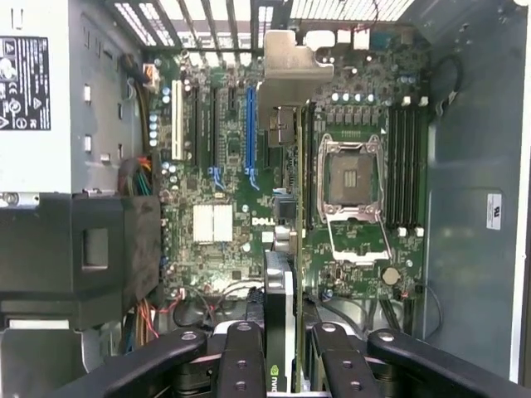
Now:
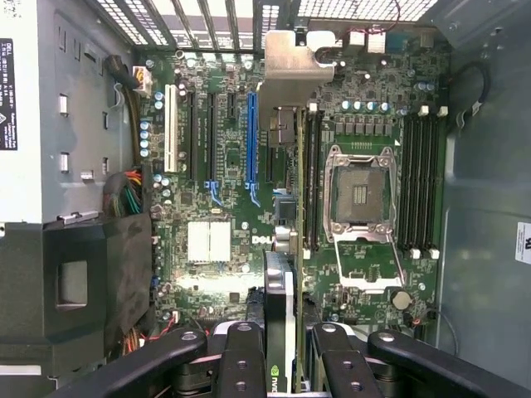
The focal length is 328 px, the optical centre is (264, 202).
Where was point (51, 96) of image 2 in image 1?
[79, 85]
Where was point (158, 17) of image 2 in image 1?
[166, 19]
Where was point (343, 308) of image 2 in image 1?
[336, 283]
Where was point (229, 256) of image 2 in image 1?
[231, 237]
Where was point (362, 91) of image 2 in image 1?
[350, 85]
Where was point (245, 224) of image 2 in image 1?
[245, 207]
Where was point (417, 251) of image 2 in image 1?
[404, 229]
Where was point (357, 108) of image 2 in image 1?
[346, 100]
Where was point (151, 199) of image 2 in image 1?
[159, 185]
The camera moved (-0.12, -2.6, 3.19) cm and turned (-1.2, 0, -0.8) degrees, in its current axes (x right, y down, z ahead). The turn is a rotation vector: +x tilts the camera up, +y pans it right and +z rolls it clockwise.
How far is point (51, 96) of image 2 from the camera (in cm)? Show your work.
In image 1: (79, 85)
Lens distortion: small
Without the rotation = (79, 85) rotated by (1.2, 0, 0.8) degrees = (79, 75)
Shift in x = 79 - 51 = 28 px
Pixels from centre = 79 - 264 = -185 px
Depth = (focal length * move right - pixels from centre * move ahead) / shift = (328 * (-0.12) - (-185) * 3.19) / 28 = (-39.36 - (-590.15)) / 28 = 550.79 / 28 = 19.7 cm
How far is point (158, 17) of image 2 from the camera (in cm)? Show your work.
In image 1: (166, 19)
Lens distortion: small
Without the rotation = (166, 19) rotated by (1.2, 0, 0.8) degrees = (167, 9)
Shift in x = 167 - 158 = 9 px, too small to triangulate
Depth by eye ≈ 26.4 cm
